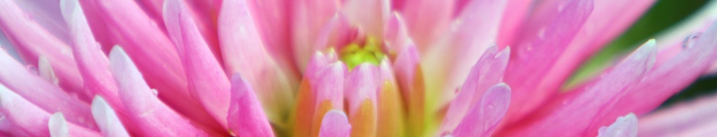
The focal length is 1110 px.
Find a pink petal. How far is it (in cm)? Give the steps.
Position in the image: (476, 86)
Edges: (441, 132), (507, 48)
Size in the image = sqrt((507 - 441)**2 + (132 - 48)**2) = 107 px
Physical size ~ 1.2 cm
Distance from the camera = focal length * physical size / size in the image = 1110 * 1.2 / 107 = 12.4 cm
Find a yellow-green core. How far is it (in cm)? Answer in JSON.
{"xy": [361, 53], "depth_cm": 15.1}
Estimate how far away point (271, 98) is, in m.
0.146
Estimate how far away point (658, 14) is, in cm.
17.5
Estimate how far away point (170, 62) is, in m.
0.138
